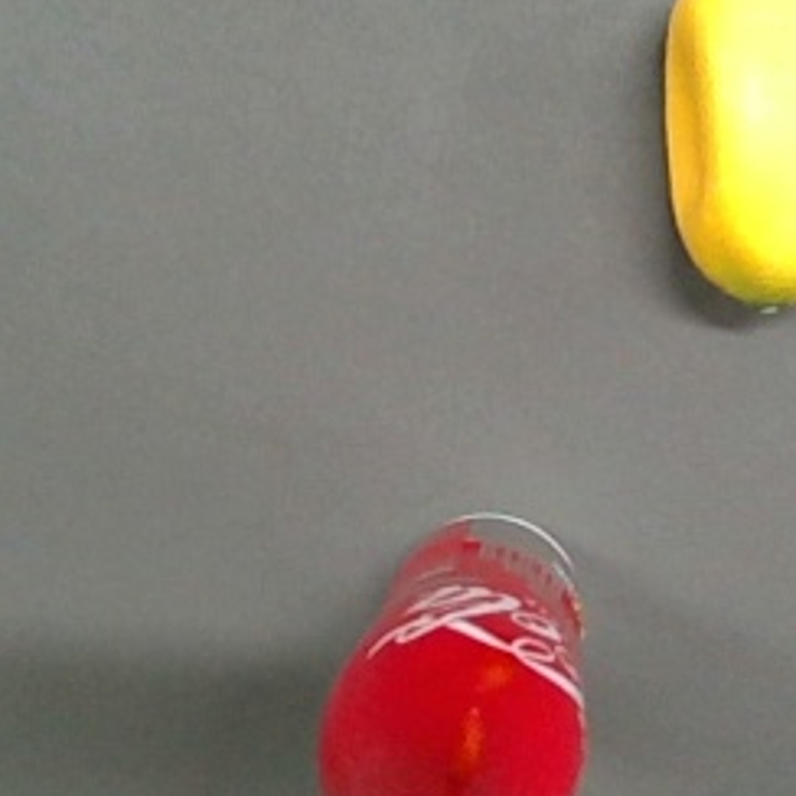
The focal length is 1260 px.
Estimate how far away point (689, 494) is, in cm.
34.7
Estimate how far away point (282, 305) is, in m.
0.340
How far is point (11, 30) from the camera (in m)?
0.328
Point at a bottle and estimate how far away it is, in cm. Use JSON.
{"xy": [451, 755], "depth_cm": 20.9}
